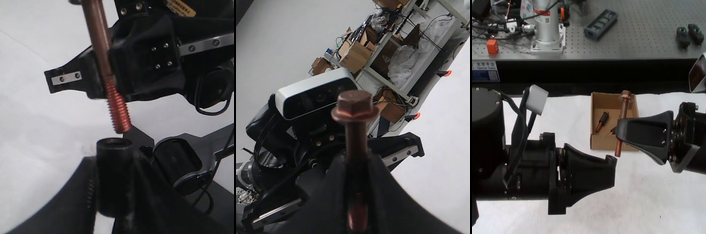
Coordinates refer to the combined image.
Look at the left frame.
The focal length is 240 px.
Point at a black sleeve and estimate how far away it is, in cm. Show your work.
Position in the image: (113, 166)
Edges: (113, 217), (115, 137)
Apparent span = sqrt((115 - 113)^2 + (217 - 137)^2) = 80 px
True span ≈ 3.5 cm
Depth = focal length * true span / apparent span = 240 * 3.5 / 80 = 10.5 cm
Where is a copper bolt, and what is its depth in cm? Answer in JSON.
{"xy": [102, 58], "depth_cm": 14.9}
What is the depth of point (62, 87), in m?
0.216
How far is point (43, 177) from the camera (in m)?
0.400
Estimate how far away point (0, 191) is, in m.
0.340
